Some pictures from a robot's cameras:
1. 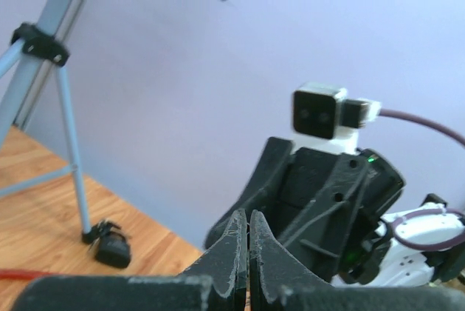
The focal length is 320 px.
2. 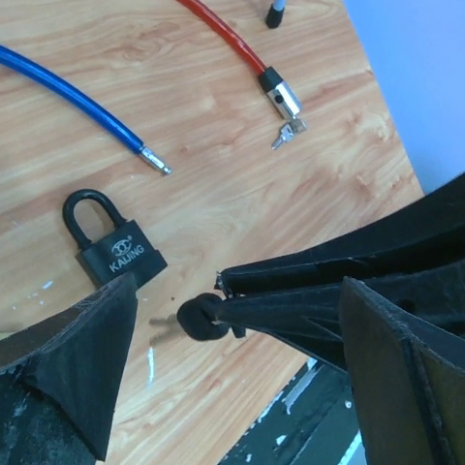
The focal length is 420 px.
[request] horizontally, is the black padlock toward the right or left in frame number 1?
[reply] Left
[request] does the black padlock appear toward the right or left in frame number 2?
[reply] Left
